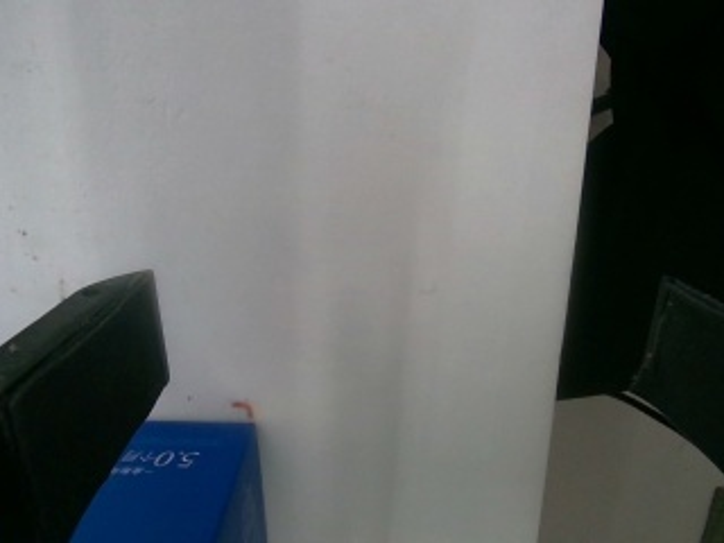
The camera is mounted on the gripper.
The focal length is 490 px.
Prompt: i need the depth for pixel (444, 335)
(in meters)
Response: The camera is 0.220 meters from pixel (444, 335).

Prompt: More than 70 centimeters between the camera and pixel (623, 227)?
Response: No

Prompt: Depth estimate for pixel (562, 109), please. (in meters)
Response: About 0.193 meters from the camera.

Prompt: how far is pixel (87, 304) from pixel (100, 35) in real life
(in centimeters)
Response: roughly 15.5 centimeters

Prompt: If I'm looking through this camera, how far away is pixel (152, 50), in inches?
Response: 7.3 inches from the camera.

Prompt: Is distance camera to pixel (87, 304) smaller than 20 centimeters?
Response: Yes

